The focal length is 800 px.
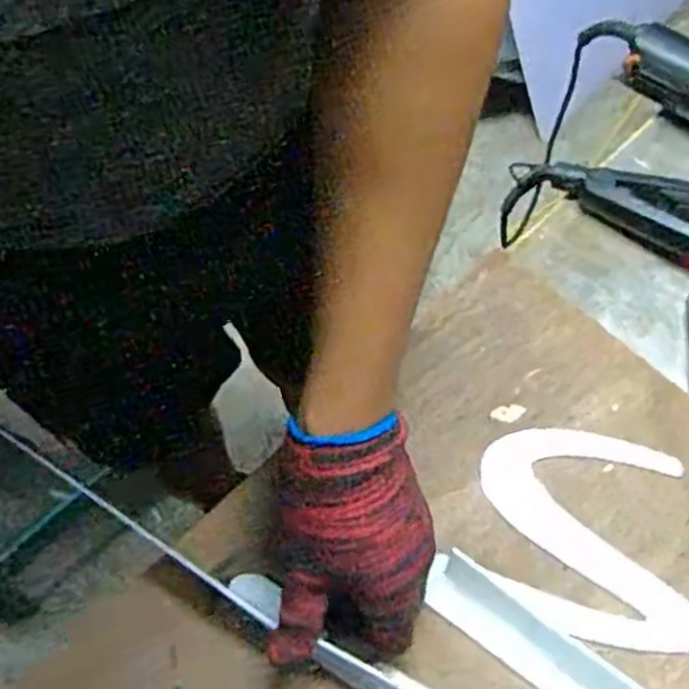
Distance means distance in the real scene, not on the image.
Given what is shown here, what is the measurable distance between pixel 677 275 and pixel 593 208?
84 millimetres

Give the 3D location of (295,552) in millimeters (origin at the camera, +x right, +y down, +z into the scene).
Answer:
(-23, 110, 428)

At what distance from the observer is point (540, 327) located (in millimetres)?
559

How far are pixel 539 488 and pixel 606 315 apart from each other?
0.145m

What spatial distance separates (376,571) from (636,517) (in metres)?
0.182

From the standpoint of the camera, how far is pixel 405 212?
1.218ft

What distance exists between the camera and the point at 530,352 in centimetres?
54.9

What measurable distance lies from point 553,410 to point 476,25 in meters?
0.277

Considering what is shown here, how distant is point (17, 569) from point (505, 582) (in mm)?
305

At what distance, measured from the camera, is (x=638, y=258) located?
0.594m

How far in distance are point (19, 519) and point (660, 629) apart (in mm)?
407

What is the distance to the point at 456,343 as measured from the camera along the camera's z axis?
0.562m

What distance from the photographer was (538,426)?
525mm

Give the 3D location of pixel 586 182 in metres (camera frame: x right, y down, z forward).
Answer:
(0.188, -0.124, 0.594)

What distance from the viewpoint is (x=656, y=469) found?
50.0cm

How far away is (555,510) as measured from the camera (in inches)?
19.72

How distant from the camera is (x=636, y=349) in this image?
55.4 cm

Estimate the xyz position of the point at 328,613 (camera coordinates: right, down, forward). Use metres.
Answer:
(-0.006, 0.142, 0.427)
